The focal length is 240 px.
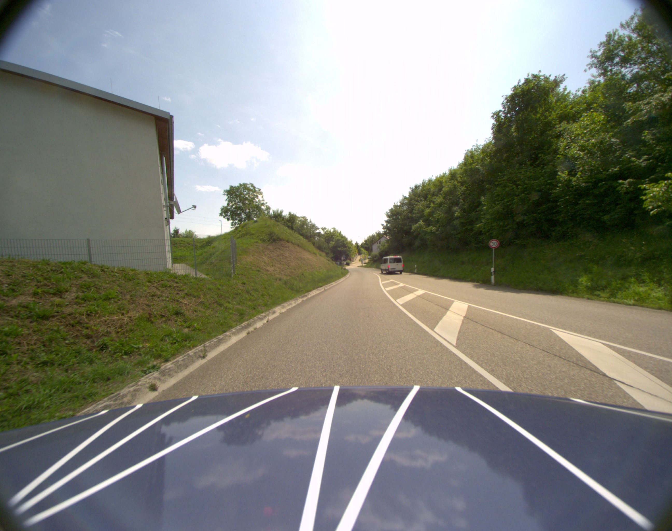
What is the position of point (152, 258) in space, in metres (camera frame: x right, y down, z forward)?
(-6.65, -0.33, 8.49)

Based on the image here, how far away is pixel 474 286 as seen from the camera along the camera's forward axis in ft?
50.6

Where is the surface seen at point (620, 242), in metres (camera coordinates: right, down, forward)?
(12.30, -1.10, 10.27)

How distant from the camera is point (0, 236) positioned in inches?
259

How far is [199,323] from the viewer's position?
5452 millimetres

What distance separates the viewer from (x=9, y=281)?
3.94m

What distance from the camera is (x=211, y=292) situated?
285 inches

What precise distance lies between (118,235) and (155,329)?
5.49 m

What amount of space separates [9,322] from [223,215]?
44908mm

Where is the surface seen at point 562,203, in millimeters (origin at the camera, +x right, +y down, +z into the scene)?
(12598, -3586, 13177)

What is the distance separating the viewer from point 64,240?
7261mm

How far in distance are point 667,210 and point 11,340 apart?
616 inches

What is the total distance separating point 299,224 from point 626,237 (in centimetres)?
5743

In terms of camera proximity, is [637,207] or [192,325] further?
[637,207]

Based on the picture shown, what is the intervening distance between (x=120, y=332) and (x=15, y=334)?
111 cm

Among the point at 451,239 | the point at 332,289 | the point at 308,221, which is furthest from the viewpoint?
the point at 308,221

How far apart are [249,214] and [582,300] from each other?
138 feet

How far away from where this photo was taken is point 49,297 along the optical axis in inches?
158

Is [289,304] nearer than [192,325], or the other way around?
[192,325]

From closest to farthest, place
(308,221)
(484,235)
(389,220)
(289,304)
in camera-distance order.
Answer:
(289,304) < (484,235) < (389,220) < (308,221)

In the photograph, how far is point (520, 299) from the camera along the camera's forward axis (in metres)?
10.2

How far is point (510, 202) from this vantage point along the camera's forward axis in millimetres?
15488

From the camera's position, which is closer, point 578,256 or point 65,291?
point 65,291
